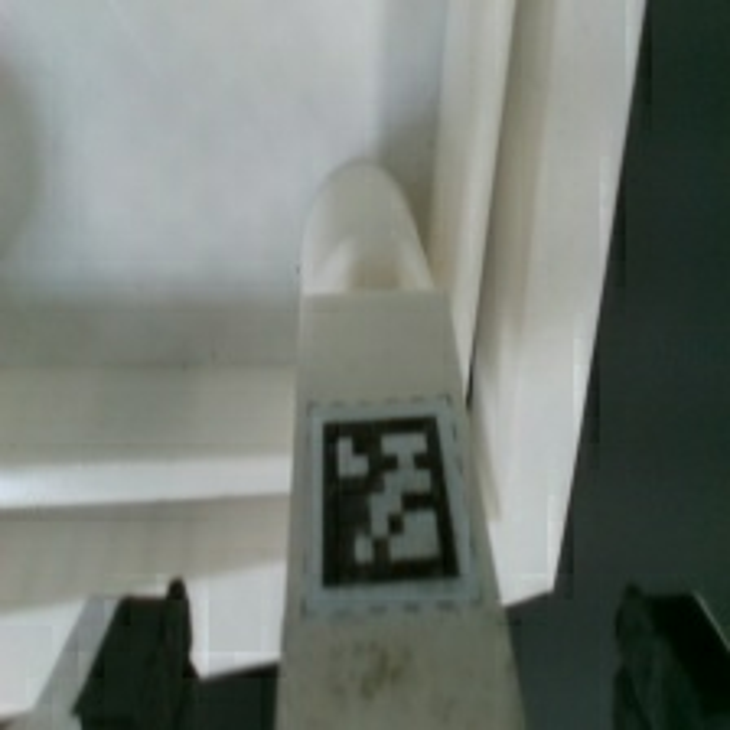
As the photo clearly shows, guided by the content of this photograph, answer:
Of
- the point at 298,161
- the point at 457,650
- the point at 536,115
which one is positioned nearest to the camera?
the point at 457,650

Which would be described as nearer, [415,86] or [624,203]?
[415,86]

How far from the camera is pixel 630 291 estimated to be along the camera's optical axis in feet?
0.536

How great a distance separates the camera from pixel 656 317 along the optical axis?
0.168 meters

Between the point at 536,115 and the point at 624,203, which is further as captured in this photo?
the point at 624,203

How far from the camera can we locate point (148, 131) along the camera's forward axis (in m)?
0.126

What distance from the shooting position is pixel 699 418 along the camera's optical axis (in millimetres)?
184

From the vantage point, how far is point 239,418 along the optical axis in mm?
137

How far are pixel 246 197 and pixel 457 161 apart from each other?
54 mm

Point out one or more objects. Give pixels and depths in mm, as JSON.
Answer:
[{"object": "tagged leg", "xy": [392, 425], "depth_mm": 88}]

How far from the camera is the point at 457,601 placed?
72 millimetres

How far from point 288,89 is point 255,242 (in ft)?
0.082

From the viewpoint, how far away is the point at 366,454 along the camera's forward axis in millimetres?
85

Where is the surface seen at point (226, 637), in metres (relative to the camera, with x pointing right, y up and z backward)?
(-0.040, -0.043, -0.142)

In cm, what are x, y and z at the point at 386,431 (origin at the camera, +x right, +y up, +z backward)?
(0.3, -0.7, -8.7)

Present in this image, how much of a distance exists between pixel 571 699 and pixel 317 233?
0.551 ft

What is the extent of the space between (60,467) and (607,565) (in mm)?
184

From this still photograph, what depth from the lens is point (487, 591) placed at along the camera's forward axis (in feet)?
0.239
